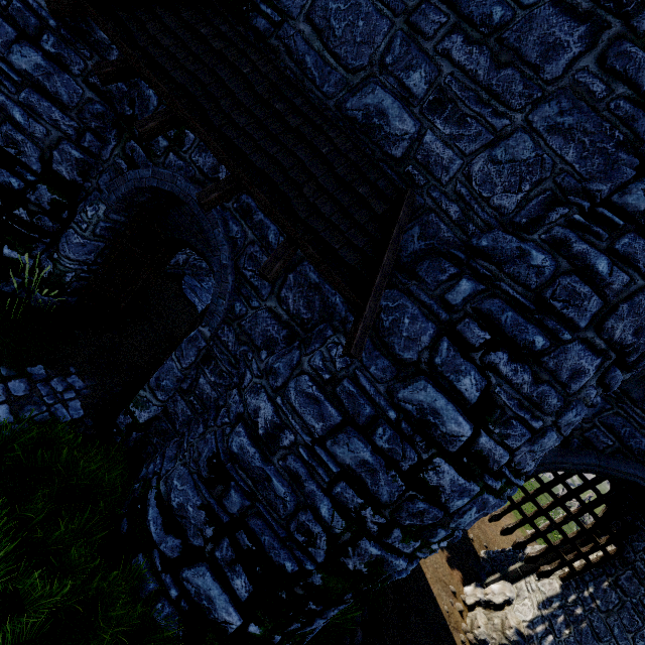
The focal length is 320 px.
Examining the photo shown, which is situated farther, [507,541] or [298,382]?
[507,541]

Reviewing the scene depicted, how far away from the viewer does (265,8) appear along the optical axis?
4.61m

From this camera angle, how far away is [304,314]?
4797 mm

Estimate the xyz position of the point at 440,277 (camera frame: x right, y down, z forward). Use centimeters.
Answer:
(145, -55, 396)

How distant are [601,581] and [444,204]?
11.6 metres

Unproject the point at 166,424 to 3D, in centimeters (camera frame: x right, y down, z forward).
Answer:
(-282, 185, 585)

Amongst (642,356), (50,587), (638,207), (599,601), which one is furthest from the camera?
(599,601)

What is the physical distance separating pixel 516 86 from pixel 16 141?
7547mm

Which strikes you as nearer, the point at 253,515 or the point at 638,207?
the point at 638,207

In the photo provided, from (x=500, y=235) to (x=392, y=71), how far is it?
2519 mm

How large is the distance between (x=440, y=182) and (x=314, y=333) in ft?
8.43

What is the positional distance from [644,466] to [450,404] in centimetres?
579

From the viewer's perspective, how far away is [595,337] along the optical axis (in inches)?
137

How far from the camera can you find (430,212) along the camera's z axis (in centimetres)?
412

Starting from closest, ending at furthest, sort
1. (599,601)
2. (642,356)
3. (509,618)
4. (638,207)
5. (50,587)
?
1. (638,207)
2. (642,356)
3. (50,587)
4. (599,601)
5. (509,618)

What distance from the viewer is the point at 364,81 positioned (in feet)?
14.0

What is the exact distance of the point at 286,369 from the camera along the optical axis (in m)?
4.39

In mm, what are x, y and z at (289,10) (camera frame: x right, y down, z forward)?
(-457, -4352, 4500)

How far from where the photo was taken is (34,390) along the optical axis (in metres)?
5.51

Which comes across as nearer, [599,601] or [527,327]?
[527,327]

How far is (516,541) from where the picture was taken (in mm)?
9859

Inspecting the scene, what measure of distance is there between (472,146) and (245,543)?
236 inches

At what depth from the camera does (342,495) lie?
155 inches
